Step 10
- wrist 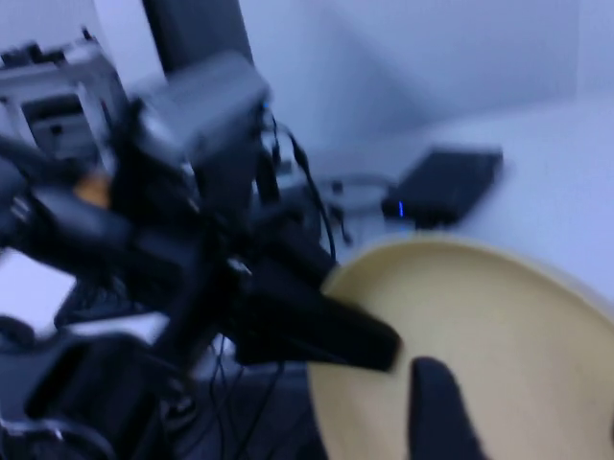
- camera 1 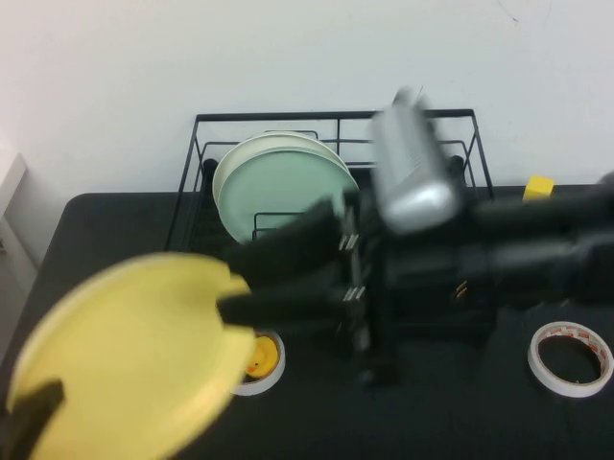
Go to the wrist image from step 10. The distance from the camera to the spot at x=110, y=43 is thirty-seven inches.
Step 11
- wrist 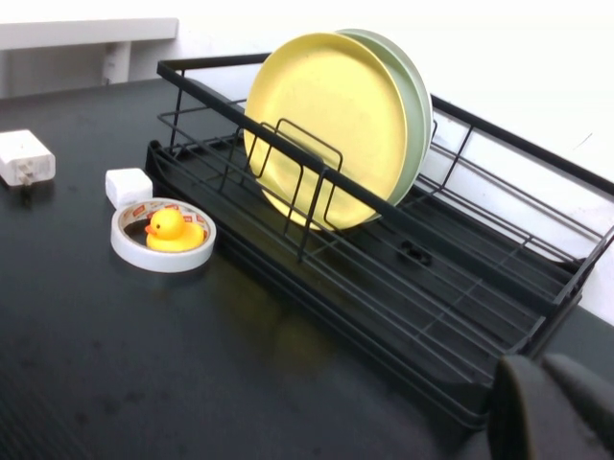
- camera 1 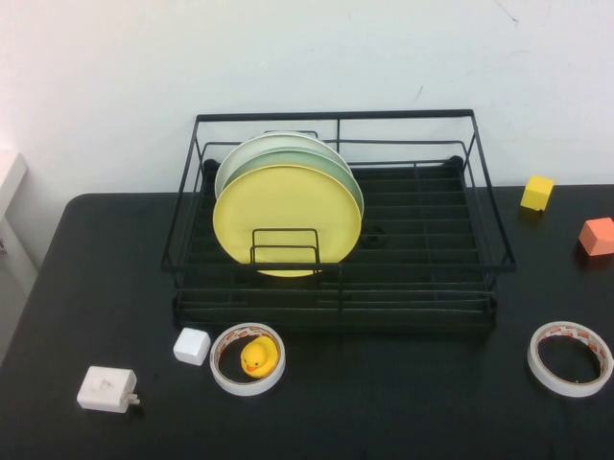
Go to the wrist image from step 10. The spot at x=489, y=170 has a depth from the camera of thirty-one inches.
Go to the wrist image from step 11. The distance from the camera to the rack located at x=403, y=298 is twenty-one inches.
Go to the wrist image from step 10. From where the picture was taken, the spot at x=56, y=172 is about eleven inches away.
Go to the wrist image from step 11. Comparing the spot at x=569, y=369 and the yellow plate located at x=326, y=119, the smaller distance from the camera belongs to the spot at x=569, y=369.
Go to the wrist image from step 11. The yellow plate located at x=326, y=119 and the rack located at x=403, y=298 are eight inches apart.
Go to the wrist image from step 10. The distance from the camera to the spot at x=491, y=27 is thirty-five inches.
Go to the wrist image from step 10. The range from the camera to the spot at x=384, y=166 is thirty-six inches.
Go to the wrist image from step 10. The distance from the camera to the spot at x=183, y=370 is ten inches.
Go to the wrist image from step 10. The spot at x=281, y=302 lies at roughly ten inches from the camera.
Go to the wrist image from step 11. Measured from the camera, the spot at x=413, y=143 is twenty-one inches away.
